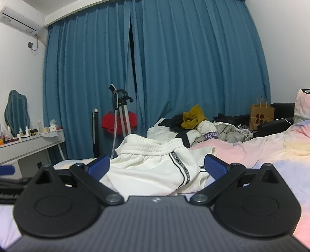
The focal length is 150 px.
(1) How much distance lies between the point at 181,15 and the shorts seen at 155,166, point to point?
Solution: approximately 1.78 m
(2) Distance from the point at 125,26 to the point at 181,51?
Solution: approximately 0.80 m
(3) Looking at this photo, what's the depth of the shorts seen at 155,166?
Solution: approximately 0.43 m
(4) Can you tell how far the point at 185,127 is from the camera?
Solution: approximately 1.25 m
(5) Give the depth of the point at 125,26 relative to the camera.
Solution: approximately 1.54 m
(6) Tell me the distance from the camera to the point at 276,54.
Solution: approximately 1.09 m
